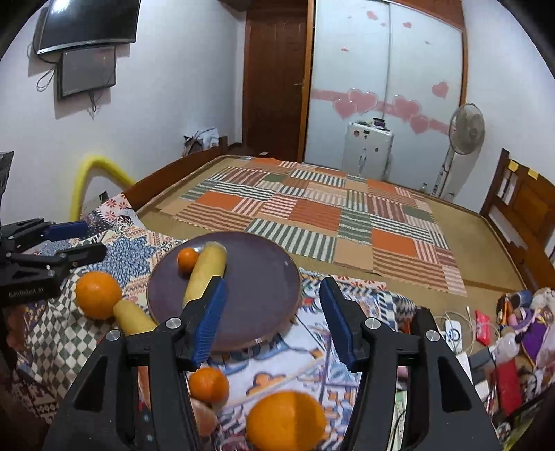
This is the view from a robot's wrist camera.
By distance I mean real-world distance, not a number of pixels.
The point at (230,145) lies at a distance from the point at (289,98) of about 1007mm.
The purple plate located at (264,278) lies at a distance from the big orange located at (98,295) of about 213mm.
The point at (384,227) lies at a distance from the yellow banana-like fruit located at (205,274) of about 729mm.
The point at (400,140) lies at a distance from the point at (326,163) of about 777mm.
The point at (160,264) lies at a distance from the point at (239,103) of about 2791mm.
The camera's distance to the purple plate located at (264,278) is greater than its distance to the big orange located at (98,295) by 96mm.
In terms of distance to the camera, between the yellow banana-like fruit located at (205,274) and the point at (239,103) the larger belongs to the point at (239,103).
